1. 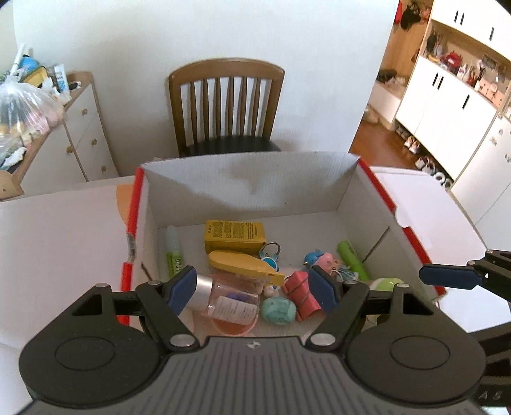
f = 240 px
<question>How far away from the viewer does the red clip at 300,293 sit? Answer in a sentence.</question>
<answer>I'd say 24.6 centimetres.</answer>
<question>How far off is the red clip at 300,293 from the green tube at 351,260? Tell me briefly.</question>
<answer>Around 9.2 centimetres.</answer>
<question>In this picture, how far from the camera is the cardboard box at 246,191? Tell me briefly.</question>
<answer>About 29.8 centimetres.</answer>
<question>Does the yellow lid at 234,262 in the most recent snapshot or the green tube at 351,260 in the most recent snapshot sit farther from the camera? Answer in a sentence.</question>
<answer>The green tube is farther.</answer>
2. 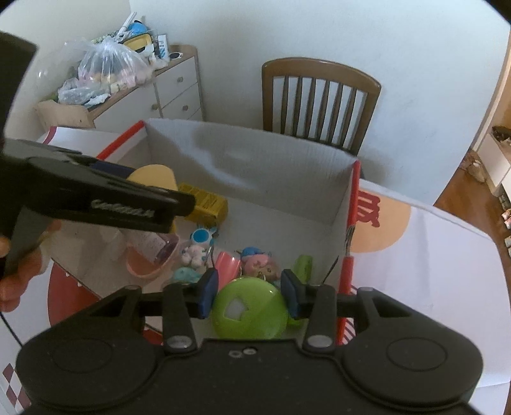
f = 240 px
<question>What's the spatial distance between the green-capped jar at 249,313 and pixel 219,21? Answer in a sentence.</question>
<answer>That's roughly 101.6 centimetres.</answer>
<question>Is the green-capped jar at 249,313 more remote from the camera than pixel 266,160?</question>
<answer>no</answer>
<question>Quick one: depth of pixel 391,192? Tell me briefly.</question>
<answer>Roughly 33.1 centimetres from the viewpoint.</answer>
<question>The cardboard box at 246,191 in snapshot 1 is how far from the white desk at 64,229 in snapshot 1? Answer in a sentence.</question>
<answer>My estimate is 28.4 centimetres.</answer>
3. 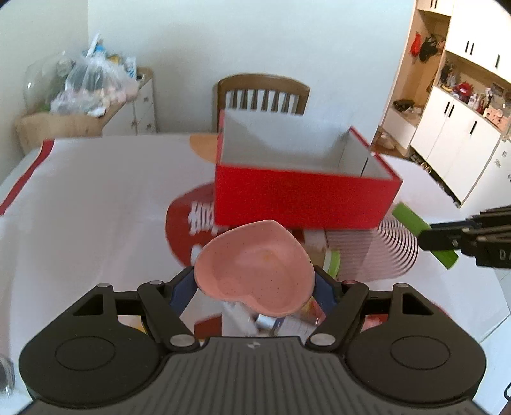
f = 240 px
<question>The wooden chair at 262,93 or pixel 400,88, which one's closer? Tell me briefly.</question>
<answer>The wooden chair at 262,93.</answer>
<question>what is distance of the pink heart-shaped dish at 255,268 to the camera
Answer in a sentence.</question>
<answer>Its depth is about 14.2 centimetres.</answer>
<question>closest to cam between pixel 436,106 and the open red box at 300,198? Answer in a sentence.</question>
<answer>Pretty sure it's the open red box at 300,198.</answer>
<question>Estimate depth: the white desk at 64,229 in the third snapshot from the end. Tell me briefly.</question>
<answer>Estimated at 28.0 centimetres.</answer>
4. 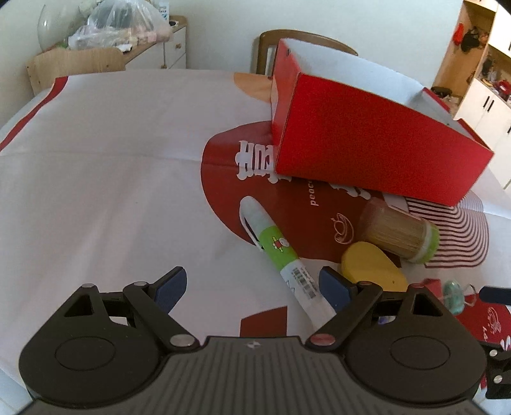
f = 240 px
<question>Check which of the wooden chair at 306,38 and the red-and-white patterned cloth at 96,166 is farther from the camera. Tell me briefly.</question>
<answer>Probably the wooden chair.</answer>
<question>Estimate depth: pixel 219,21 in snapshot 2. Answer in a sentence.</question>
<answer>Pixel 219,21 in snapshot 2 sits about 69.0 centimetres away.</answer>
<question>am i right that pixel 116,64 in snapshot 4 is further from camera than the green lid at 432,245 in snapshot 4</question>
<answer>yes</answer>
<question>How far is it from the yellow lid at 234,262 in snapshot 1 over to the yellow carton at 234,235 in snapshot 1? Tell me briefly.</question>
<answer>About 4.3 centimetres.</answer>
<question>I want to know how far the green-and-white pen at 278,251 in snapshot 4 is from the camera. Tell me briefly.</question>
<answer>Roughly 17.6 centimetres from the viewpoint.</answer>
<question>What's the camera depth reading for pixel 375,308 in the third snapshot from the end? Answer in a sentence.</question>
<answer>It's 7.0 centimetres away.</answer>
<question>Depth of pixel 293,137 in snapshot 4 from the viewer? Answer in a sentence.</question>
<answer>Pixel 293,137 in snapshot 4 sits about 20.1 centimetres away.</answer>
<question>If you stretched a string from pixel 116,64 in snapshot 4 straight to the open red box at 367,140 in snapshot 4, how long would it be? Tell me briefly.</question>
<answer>Estimated: 53.5 centimetres.</answer>
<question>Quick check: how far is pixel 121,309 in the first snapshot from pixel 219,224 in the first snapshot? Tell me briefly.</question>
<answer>Straight line: 20.6 centimetres.</answer>
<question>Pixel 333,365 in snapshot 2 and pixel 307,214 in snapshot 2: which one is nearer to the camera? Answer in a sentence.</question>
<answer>Pixel 333,365 in snapshot 2 is closest.</answer>
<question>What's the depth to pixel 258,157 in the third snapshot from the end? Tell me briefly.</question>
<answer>Approximately 26.5 centimetres.</answer>
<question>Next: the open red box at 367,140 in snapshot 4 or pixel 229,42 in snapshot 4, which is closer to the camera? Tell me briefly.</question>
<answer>Looks like the open red box at 367,140 in snapshot 4.</answer>
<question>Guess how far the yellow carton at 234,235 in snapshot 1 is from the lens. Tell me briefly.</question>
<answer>Maybe 27.8 centimetres.</answer>
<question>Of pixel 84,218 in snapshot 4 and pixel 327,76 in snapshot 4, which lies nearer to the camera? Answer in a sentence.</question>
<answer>The closer one is pixel 84,218 in snapshot 4.</answer>
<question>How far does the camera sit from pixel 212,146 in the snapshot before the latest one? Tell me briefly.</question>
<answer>About 51.1 centimetres from the camera.</answer>
